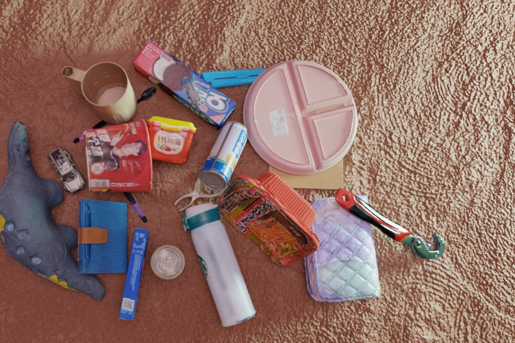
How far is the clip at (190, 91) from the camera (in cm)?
105.1
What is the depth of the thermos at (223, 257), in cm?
104.3
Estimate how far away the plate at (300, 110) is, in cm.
110.3
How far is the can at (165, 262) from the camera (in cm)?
101.0
